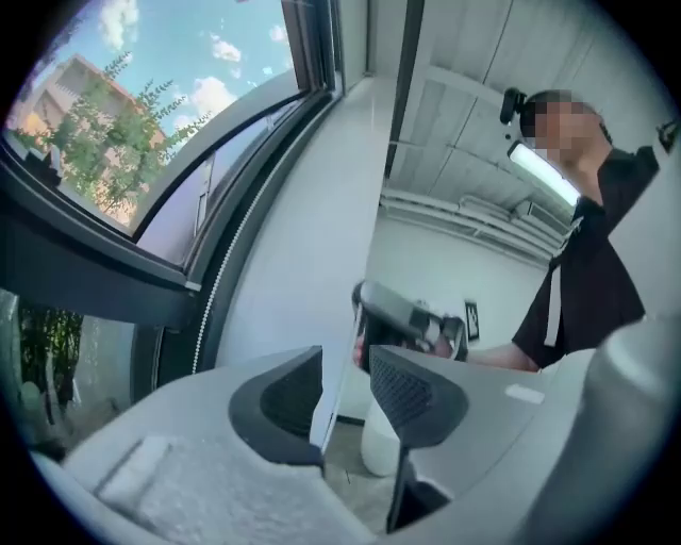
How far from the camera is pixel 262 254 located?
0.292 m

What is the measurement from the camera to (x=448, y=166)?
136.8cm

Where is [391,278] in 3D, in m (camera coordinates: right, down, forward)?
(0.586, 0.112, 1.814)

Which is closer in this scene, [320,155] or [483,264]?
[320,155]

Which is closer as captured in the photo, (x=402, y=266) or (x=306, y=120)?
(x=306, y=120)

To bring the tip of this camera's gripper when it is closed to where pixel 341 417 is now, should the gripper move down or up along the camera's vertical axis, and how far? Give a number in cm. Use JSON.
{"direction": "down", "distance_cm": 148.4}

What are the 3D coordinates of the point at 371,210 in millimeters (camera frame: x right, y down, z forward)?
(62, -116, 303)

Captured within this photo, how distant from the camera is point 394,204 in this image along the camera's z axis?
1.744 m

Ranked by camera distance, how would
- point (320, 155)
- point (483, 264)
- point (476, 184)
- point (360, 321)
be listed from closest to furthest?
point (360, 321) → point (320, 155) → point (476, 184) → point (483, 264)

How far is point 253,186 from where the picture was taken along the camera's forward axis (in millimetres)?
292

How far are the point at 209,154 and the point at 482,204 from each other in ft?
8.106

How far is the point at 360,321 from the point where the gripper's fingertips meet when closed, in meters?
0.076

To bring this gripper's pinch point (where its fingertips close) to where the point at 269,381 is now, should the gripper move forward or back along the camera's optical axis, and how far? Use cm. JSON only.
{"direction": "back", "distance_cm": 4.8}

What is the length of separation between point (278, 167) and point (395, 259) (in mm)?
1759

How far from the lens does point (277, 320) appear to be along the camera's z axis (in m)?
0.254

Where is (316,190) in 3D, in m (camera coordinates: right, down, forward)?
(-0.053, -0.174, 0.332)

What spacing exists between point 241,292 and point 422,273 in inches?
76.39

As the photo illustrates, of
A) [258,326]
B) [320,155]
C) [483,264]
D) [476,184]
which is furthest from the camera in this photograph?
[483,264]

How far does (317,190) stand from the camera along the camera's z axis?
1.088ft

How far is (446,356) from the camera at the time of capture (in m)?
0.152

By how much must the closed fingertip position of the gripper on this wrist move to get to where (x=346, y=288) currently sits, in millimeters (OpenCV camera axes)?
(2, -20, 151)

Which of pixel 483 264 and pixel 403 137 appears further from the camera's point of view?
pixel 483 264

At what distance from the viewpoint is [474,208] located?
1.490 m

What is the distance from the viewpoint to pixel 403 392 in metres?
0.067

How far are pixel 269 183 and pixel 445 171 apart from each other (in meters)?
1.954

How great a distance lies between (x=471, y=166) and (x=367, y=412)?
9.189ft

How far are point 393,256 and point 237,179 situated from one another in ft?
6.014
